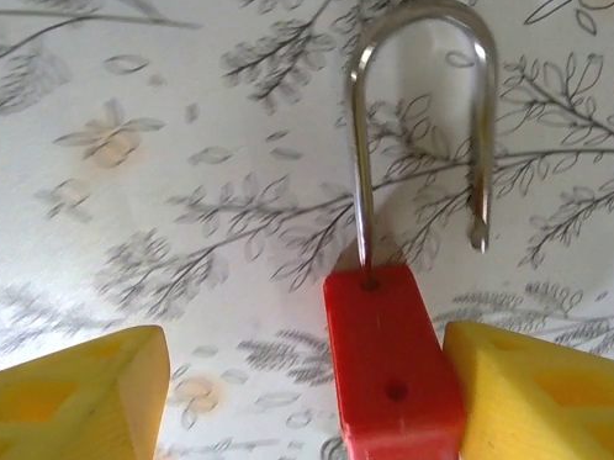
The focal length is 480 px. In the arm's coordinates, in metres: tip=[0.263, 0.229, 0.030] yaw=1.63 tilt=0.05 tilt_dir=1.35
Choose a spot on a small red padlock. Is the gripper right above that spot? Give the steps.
Small red padlock: at (397, 384)
Going straight down, the gripper lands at: (300, 279)
Offset right in the image ≈ 0.017 m
Offset up in the image ≈ -0.003 m
Image right, in the arm's axes = (cos(yaw), sin(yaw)) = (cos(1.63), sin(1.63)) = (-0.059, 0.998)
Image up, in the arm's axes = (-sin(yaw), cos(yaw)) = (-0.998, -0.059)
Move = offset right × image right + offset up × image up = 0.017 × (-0.059, 0.998) + (-0.003) × (-0.998, -0.059) = (0.002, 0.017) m
Target = tip + move = (0.263, 0.229) + (0.002, 0.017) = (0.265, 0.246) m
Distance to move = √(0.002² + 0.017²) = 0.017 m
Lined up (within 0.02 m)? 0.017 < 0.02, so yes
